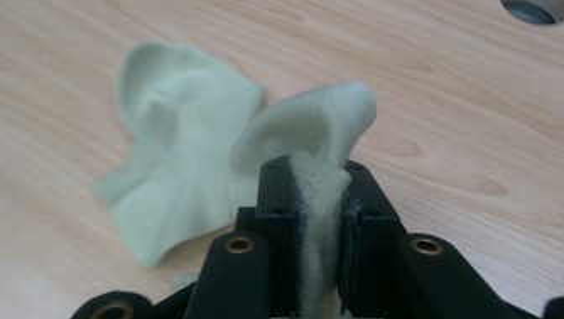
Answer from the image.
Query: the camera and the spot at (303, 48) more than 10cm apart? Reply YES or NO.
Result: YES
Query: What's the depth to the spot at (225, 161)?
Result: I'd say 20cm.
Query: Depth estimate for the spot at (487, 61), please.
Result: It's roughly 25cm from the lens.
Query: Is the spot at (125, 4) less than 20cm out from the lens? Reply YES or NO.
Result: NO
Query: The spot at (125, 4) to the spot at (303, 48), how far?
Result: I get 14cm.
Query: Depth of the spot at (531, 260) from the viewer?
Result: Looks like 18cm.
